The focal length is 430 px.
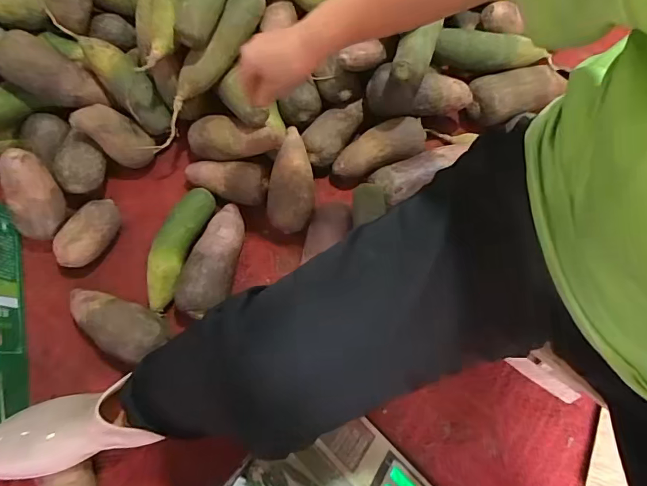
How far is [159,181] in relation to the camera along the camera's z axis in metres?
0.72

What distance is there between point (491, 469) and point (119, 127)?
2.460ft

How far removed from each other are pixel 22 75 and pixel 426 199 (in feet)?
2.02

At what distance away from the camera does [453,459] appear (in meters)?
0.62

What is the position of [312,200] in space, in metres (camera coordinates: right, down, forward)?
(-0.017, -0.065, 0.661)

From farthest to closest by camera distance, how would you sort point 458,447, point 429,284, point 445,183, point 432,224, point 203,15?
point 458,447 > point 203,15 > point 445,183 > point 432,224 > point 429,284

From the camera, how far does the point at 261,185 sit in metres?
0.67

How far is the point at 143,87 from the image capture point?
65.5 cm

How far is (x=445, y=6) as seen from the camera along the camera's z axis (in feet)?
1.19

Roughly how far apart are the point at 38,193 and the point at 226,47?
343mm

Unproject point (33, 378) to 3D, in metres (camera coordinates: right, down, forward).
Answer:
(-0.432, 0.201, 0.637)

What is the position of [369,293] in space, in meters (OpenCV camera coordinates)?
(0.032, 0.035, 0.298)

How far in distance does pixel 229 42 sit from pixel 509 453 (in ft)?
2.37

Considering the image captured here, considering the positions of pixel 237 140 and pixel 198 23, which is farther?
pixel 237 140

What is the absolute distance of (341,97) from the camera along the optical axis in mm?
690

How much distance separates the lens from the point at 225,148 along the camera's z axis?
66.5 centimetres

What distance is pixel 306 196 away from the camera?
65.4cm

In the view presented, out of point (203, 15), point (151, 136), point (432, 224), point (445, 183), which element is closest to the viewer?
point (432, 224)

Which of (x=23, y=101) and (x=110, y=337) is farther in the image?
(x=23, y=101)

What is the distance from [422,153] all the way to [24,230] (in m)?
0.62

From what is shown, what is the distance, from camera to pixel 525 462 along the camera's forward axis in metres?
0.63

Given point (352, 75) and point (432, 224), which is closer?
point (432, 224)

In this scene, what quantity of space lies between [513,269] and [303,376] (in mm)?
195
